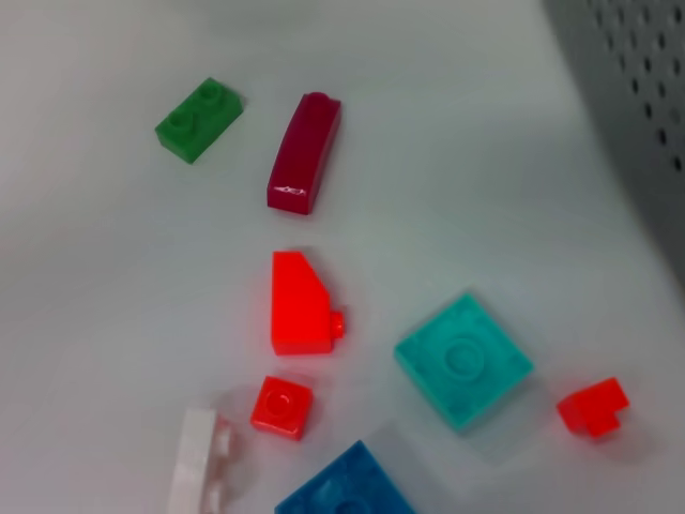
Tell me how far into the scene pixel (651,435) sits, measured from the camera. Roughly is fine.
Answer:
20 centimetres
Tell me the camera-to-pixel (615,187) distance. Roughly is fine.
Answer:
24 centimetres
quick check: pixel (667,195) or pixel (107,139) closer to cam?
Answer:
Pixel (667,195)
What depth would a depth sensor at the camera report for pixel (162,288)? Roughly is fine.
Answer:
23 centimetres
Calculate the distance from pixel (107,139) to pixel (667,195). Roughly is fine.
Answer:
20 centimetres
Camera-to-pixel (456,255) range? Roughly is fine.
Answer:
23 centimetres
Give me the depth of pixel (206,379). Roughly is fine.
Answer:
21 centimetres
